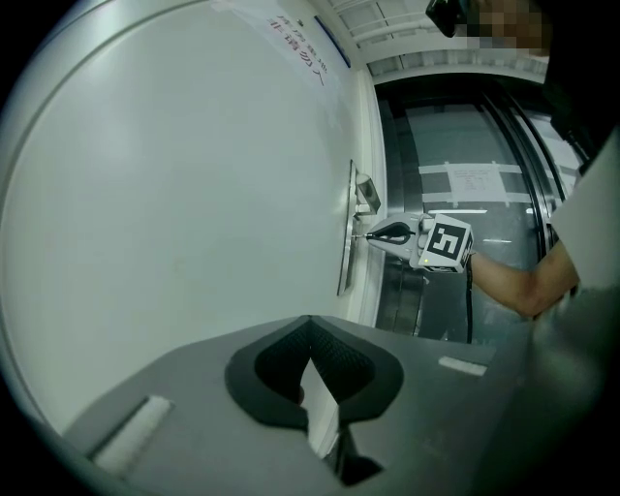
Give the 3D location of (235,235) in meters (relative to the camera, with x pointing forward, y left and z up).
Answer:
(0.122, 0.066, 0.010)

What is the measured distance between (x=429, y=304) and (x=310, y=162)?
78.3cm

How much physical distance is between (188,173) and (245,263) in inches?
3.54

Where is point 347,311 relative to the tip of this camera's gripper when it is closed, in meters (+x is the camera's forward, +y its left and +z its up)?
(0.244, -0.090, -0.113)

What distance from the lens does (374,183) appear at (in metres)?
0.402

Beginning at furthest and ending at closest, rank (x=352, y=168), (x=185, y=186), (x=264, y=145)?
(x=352, y=168) → (x=264, y=145) → (x=185, y=186)

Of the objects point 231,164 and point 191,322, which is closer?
point 191,322

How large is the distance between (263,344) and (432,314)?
2.673ft

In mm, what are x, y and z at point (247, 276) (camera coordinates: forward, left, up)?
(134, 60, -28)

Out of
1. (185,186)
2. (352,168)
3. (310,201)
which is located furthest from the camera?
(352,168)

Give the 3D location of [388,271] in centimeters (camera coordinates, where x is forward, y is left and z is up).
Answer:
(60.7, -35.8, -11.0)

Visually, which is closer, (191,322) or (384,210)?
(191,322)

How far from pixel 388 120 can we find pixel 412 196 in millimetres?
521

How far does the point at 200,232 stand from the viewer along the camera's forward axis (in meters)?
0.096

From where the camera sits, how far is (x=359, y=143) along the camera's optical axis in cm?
39.2

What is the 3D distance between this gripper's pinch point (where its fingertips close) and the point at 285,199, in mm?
131

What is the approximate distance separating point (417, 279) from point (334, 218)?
1.996 ft

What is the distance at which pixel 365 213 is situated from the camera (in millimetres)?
326

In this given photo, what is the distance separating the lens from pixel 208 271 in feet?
0.339

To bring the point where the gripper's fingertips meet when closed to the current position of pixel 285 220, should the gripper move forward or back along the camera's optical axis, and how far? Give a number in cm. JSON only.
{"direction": "forward", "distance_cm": 6.1}

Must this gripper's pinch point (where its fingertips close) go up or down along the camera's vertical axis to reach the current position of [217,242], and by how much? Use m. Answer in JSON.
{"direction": "up", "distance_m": 0.057}

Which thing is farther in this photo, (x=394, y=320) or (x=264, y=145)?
(x=394, y=320)

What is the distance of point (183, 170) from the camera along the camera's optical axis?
8.0 cm

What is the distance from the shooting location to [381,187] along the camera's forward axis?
0.427 metres

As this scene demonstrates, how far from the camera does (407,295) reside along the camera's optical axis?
60.8 centimetres

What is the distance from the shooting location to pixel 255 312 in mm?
141

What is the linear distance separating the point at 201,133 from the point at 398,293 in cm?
76.6
